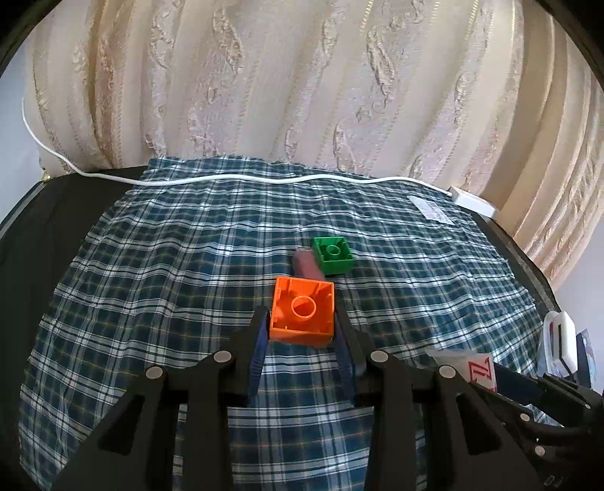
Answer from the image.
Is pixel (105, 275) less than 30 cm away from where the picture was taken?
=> Yes
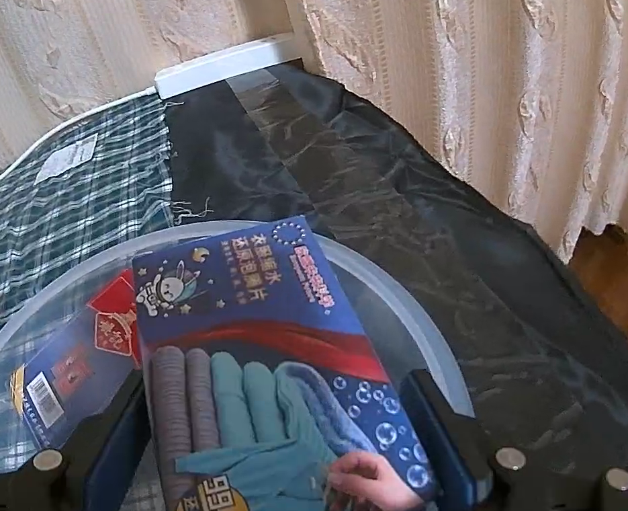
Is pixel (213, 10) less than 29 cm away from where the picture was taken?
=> No
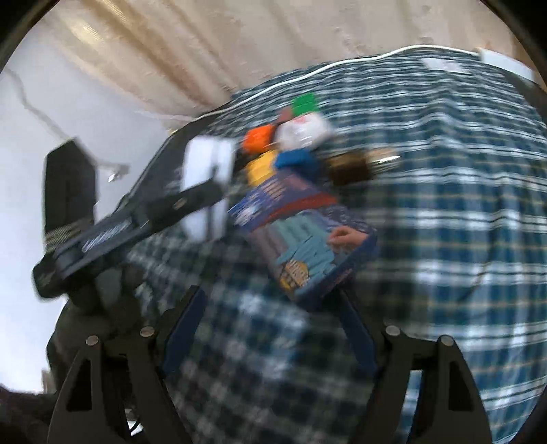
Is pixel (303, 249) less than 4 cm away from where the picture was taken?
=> No
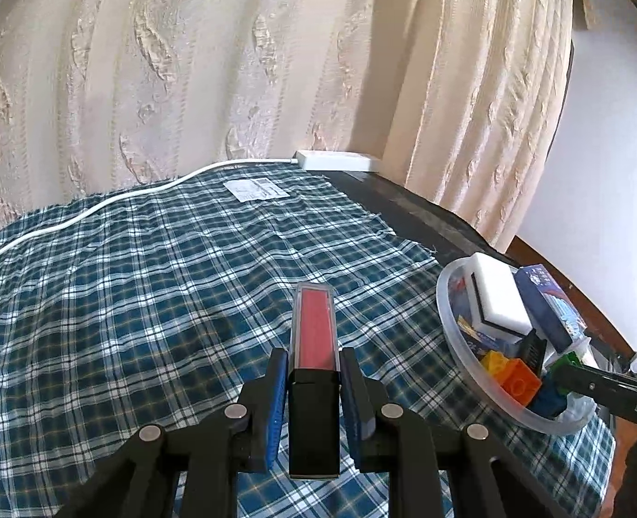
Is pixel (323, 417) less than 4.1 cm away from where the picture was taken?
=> No
